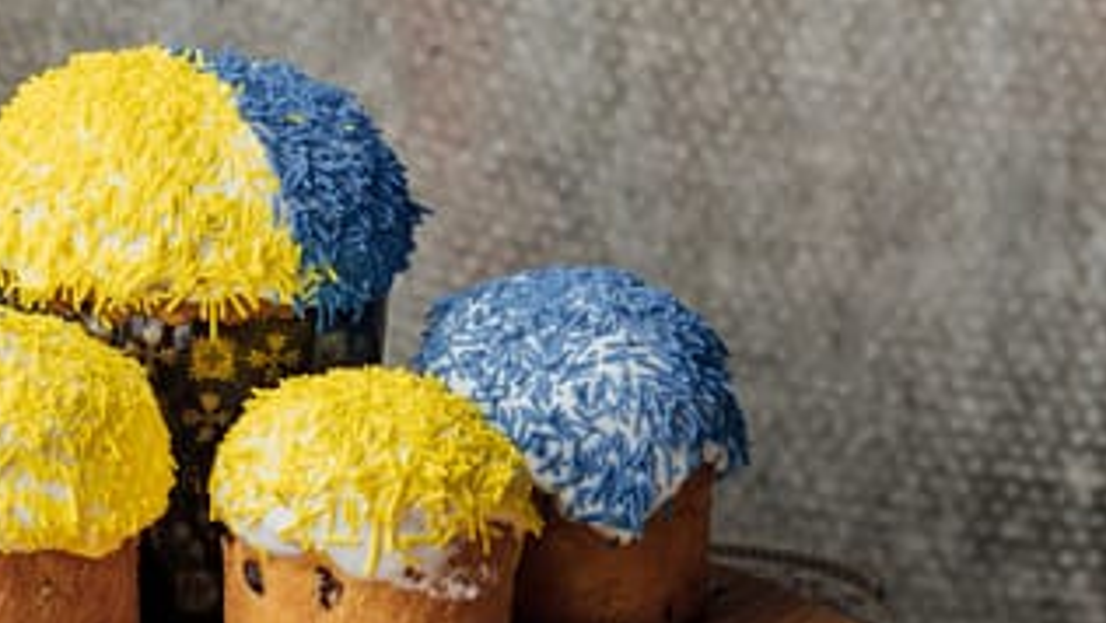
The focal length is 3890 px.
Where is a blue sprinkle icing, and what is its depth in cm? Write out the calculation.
Location: (593, 386)
Edge pixels: (442, 299), (736, 467)
Apparent size = sqrt((736 - 442)**2 + (467 - 299)**2) = 339 px
Physical size ~ 8.0 cm
Depth = focal length * physical size / apparent size = 3890 * 8.0 / 339 = 91.8 cm
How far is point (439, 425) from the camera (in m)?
0.87
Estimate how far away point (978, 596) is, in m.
1.15
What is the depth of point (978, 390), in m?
1.13
